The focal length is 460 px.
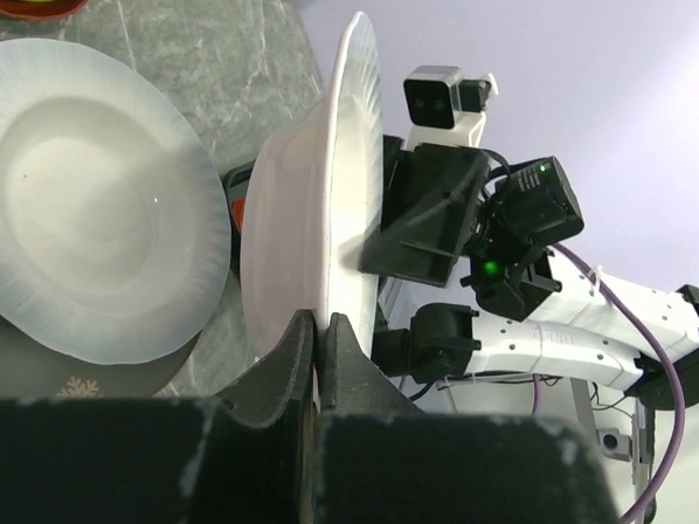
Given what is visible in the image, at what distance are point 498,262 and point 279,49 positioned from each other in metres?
0.402

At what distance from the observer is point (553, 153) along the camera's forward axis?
70.7 cm

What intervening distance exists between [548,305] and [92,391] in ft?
1.291

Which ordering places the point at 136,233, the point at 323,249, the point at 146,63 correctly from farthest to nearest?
the point at 146,63 → the point at 136,233 → the point at 323,249

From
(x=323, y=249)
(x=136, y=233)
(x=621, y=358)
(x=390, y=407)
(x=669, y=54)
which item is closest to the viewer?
(x=390, y=407)

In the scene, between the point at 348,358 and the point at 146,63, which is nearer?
the point at 348,358

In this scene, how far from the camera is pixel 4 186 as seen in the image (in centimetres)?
22.6

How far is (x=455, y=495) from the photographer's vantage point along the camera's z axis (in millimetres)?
30

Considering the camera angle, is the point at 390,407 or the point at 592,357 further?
the point at 592,357

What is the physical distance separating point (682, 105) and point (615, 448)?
1.881 ft

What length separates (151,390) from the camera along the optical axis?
0.931 ft

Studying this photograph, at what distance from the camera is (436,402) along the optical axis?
83.1cm

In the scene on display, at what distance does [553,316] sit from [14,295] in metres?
0.444

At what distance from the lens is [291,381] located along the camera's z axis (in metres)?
0.087

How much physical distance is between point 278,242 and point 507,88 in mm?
636

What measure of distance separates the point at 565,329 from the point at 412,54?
1.519 feet

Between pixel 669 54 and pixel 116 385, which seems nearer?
pixel 116 385

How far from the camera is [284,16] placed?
0.633 metres

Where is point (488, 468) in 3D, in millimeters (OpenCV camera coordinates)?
(9, 14, 31)

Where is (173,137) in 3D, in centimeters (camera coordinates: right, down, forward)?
(-12.1, -8.5, 31.2)

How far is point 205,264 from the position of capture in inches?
12.47

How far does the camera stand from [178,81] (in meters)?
0.399

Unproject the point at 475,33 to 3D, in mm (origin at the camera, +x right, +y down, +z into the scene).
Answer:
(185, -337, 675)
